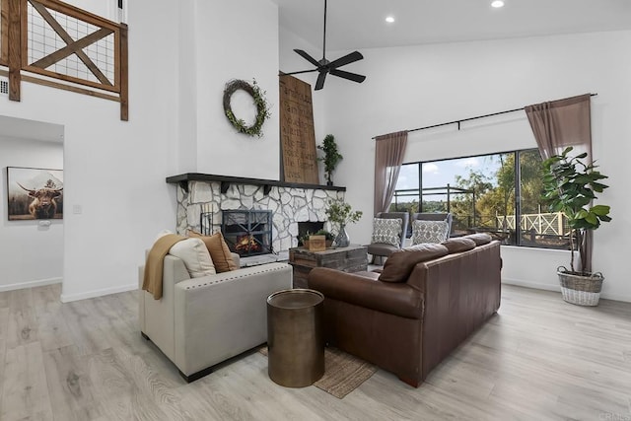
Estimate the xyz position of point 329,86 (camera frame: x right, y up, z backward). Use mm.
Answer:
(337, 2925, -6906)

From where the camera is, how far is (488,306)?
2861 mm

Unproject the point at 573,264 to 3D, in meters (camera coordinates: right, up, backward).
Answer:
(3.34, -0.70, -3.80)

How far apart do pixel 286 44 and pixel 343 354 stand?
19.5 ft

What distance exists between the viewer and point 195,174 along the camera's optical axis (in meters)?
3.96

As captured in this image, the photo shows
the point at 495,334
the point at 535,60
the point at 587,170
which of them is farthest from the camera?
the point at 535,60

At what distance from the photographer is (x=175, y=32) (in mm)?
4496

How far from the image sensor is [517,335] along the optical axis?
8.59 ft

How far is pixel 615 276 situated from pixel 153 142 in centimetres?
642

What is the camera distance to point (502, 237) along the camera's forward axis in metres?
4.61

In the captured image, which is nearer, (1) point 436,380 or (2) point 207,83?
(1) point 436,380

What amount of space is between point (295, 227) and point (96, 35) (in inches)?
160

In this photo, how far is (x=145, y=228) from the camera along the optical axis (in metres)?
4.25

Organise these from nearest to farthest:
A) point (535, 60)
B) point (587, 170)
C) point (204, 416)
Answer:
point (204, 416) → point (587, 170) → point (535, 60)

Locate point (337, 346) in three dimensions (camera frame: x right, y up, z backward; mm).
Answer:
(173, -1058, -2281)

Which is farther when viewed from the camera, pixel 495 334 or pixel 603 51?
pixel 603 51

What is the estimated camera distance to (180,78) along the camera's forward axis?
4469 mm

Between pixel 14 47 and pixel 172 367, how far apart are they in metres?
3.96

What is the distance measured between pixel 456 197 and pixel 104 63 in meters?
5.74

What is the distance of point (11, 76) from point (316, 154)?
15.9 ft

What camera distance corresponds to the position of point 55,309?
3314 mm

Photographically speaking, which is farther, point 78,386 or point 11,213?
point 11,213

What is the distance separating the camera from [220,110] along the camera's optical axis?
441 cm
